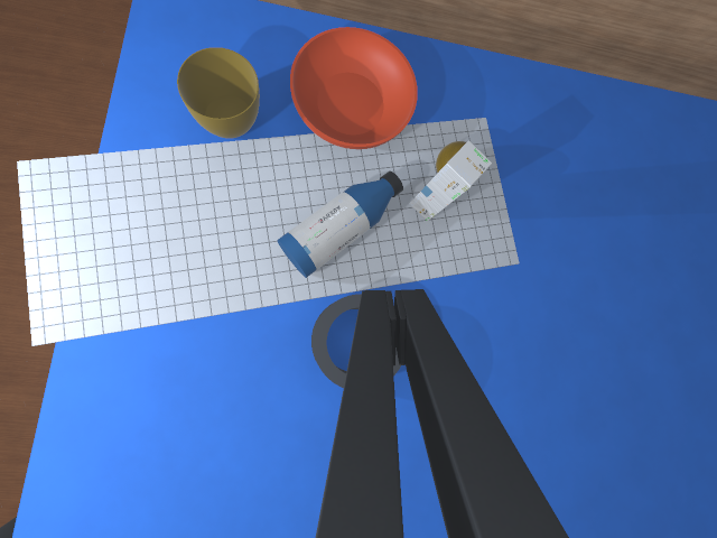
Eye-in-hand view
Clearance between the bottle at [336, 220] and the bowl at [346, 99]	0.03 meters
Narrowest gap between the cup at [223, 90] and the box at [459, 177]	0.21 meters
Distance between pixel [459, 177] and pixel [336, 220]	0.14 meters
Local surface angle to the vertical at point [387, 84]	54°
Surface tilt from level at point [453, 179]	89°
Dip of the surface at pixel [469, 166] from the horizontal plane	0°
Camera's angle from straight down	12°
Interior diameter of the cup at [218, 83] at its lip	0.08 meters
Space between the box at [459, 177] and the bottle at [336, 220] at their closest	0.02 meters
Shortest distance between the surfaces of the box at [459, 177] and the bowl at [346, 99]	0.07 meters
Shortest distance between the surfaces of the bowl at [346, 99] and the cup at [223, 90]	0.04 meters
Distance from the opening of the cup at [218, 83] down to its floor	0.07 meters
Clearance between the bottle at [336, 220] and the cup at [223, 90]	0.13 meters
